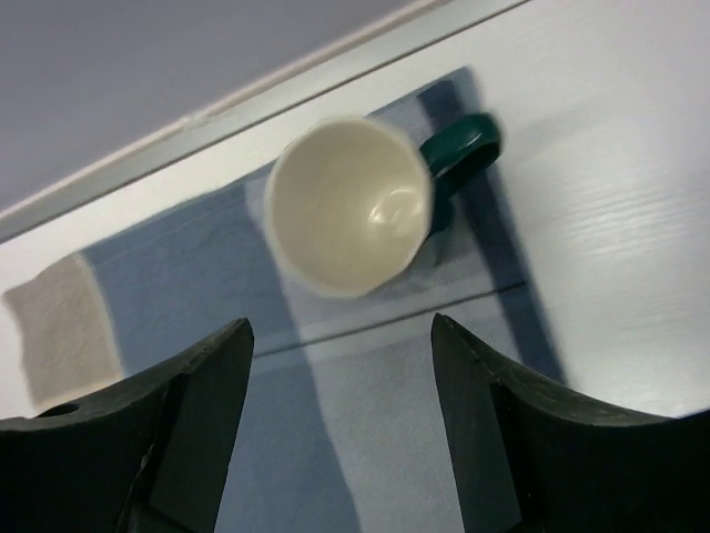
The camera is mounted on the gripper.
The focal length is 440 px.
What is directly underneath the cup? A striped cloth
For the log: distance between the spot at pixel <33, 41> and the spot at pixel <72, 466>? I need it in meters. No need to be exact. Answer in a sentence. The 3D distance between the spot at pixel <33, 41> and the spot at pixel <72, 466> comes to 0.28 m.
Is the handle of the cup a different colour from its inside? Yes, it is.
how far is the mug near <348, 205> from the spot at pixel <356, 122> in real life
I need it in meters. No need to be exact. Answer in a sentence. Going straight from the spot at pixel <356, 122> to the mug near <348, 205> covers 0.04 m.
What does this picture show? A cup with a pale inside and a dark green handle sits on a striped cloth on a white surface, with two black gripper fingers in front.
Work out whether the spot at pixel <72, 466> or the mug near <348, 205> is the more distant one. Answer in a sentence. Comparing the spot at pixel <72, 466> with the mug near <348, 205>, the object at greater depth is the mug near <348, 205>.
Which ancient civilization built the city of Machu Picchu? The Inca civilization built Machu Picchu.
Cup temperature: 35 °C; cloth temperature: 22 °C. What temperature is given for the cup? 35 °C
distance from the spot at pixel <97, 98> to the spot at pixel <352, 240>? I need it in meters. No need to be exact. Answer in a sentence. The 3D distance between the spot at pixel <97, 98> and the spot at pixel <352, 240> comes to 0.24 m.
